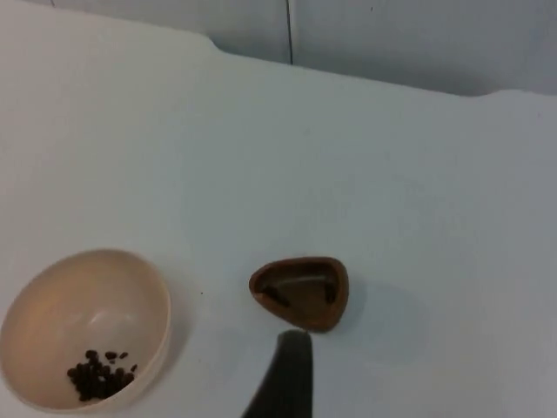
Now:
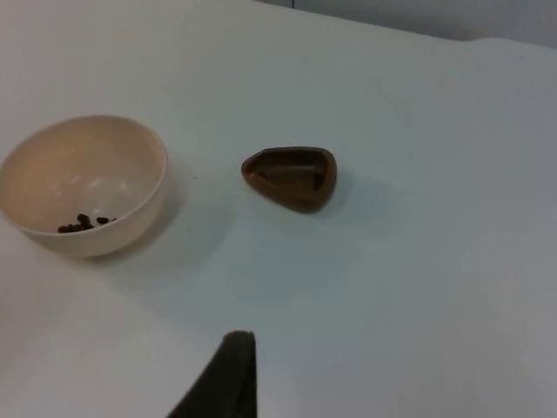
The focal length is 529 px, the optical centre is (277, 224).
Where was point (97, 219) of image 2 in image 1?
[106, 355]
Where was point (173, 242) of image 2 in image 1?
[184, 379]
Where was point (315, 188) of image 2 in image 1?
[327, 302]
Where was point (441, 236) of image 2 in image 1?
[464, 354]
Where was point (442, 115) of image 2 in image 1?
[455, 195]
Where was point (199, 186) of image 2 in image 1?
[206, 304]
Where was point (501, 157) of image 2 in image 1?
[521, 246]
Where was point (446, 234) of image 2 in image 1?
[469, 351]
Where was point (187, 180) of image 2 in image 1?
[193, 298]
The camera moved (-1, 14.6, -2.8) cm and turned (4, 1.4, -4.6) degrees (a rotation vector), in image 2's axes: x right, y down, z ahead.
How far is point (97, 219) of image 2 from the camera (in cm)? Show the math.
In image 1: (106, 355)
Lens distortion: small
Corrected for the turn = (106, 355) rotated by (-4, -1.4, 4.6) degrees = (76, 381)
Disparity in y = 381 - 219 = 162 px
Pixels from centre = 381 - 224 = 157 px
Depth = (focal length * move down - pixels from centre * move ahead) / disparity = (529 * 14.6 - 157 * (-2.8)) / 162 = (7723.4 - (-439.6)) / 162 = 8163 / 162 = 50.4 cm
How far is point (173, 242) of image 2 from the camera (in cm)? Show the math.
In image 1: (184, 379)
Lens distortion: small
Corrected for the turn = (184, 379) rotated by (-4, -1.4, 4.6) degrees = (154, 412)
Disparity in y = 412 - 242 = 170 px
Pixels from centre = 412 - 224 = 188 px
Depth = (focal length * move down - pixels from centre * move ahead) / disparity = (529 * 14.6 - 188 * (-2.8)) / 170 = (7723.4 - (-526.4)) / 170 = 8249.8 / 170 = 48.5 cm
